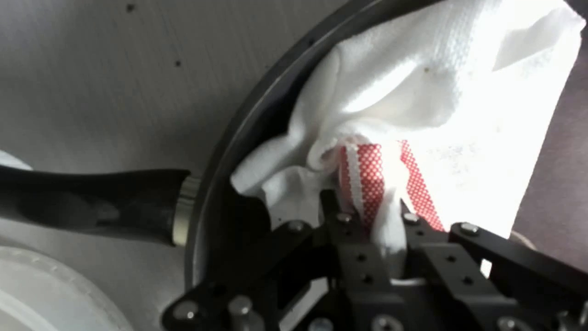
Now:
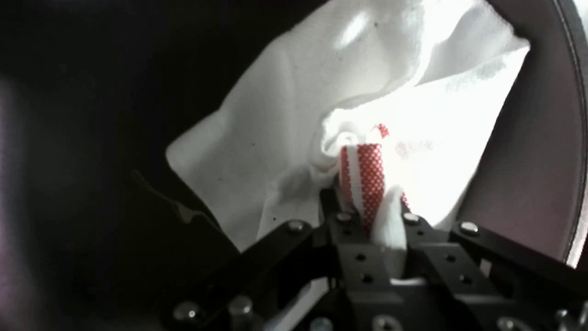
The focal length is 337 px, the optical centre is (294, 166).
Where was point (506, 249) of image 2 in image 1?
on the gripper
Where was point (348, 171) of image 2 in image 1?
moved
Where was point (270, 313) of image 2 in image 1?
on the gripper
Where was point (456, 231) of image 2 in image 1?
on the gripper
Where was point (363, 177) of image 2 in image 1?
moved
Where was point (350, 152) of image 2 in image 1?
moved
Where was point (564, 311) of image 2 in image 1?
on the gripper
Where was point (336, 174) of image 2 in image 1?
moved
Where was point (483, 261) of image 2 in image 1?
on the gripper
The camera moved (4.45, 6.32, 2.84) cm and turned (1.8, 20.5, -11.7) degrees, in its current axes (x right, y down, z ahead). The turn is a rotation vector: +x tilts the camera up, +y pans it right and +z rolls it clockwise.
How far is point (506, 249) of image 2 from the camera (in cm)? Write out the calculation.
Match in image 1: it moves with the camera, so can't triangulate
Estimated depth ≈ 11.1 cm
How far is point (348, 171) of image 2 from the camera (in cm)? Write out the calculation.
Match in image 1: it moved, so can't triangulate
Estimated depth ≈ 13.9 cm
